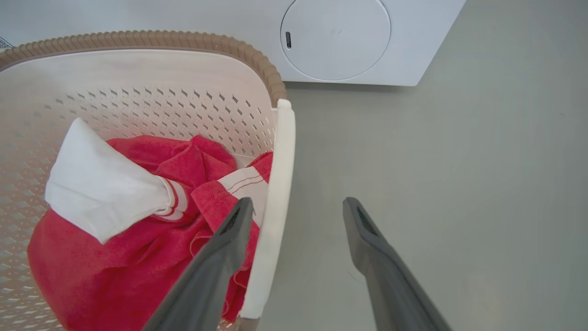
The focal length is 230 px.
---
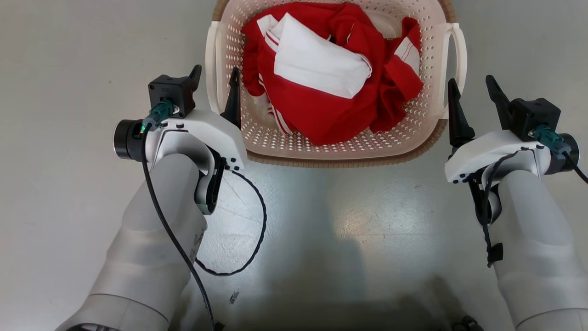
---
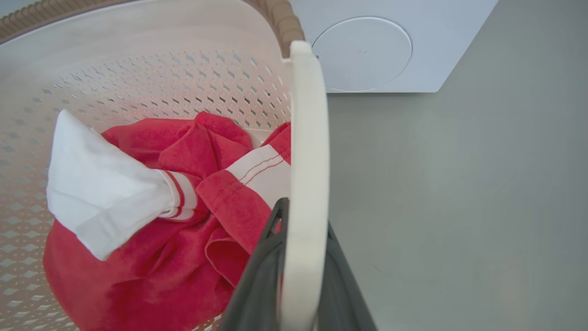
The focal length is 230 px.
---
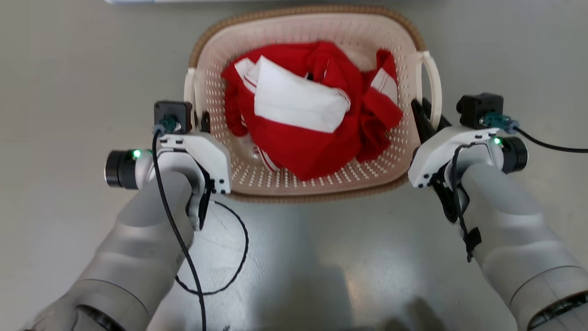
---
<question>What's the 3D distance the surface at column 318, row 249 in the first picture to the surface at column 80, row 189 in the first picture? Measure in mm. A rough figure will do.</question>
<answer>224</answer>
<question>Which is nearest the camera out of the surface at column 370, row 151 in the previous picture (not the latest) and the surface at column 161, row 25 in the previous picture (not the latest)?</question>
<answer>surface at column 161, row 25 in the previous picture (not the latest)</answer>
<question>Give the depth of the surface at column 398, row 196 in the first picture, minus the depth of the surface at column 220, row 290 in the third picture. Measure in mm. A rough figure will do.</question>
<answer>121</answer>
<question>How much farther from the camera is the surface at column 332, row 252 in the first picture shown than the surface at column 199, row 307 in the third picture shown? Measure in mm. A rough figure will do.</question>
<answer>103</answer>
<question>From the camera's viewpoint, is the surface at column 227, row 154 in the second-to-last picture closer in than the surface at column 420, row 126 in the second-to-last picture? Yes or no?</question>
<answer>yes</answer>
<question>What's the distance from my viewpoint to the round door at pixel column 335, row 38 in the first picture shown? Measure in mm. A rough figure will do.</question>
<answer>218</answer>
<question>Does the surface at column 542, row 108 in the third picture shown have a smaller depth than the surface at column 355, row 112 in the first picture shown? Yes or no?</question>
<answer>yes</answer>
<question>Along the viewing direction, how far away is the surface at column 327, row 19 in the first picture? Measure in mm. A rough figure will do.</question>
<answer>199</answer>
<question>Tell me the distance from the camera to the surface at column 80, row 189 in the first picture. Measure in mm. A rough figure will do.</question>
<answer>177</answer>
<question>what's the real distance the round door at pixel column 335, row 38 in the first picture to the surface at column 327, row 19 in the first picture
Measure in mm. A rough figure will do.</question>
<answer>23</answer>
